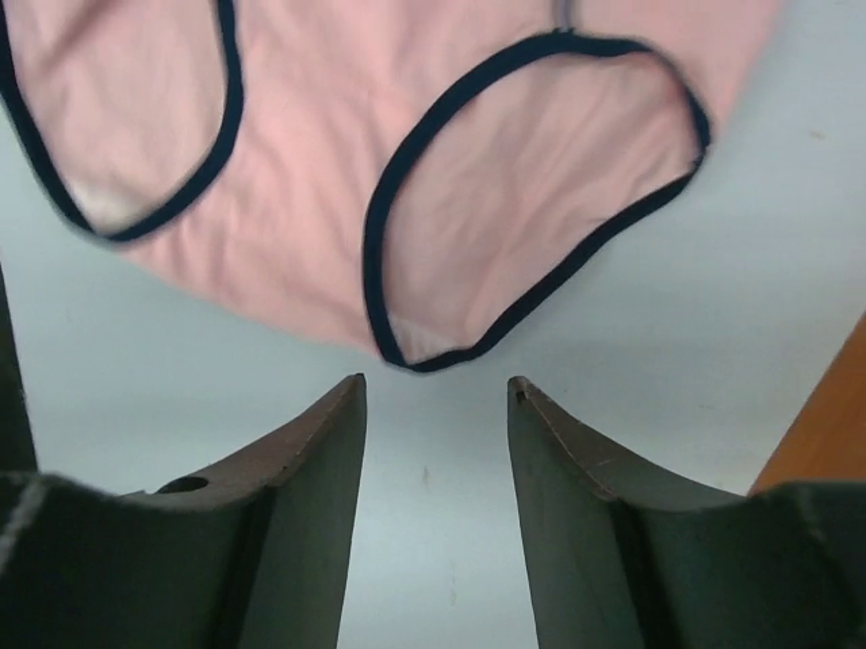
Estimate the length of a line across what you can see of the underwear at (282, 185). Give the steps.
Actual size: about 24.9 cm
Opposite edges: (43, 185), (685, 185)
Apparent size = 685 - 43 = 642 px
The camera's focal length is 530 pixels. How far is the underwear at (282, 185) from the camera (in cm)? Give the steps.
Depth = focal length * actual size / apparent size = 530 * 24.9 / 642 = 20.6 cm
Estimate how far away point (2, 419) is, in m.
0.22
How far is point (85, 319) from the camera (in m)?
0.21
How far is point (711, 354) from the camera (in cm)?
22.8
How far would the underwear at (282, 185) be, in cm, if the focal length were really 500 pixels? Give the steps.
Depth = focal length * actual size / apparent size = 500 * 24.9 / 642 = 19.4 cm
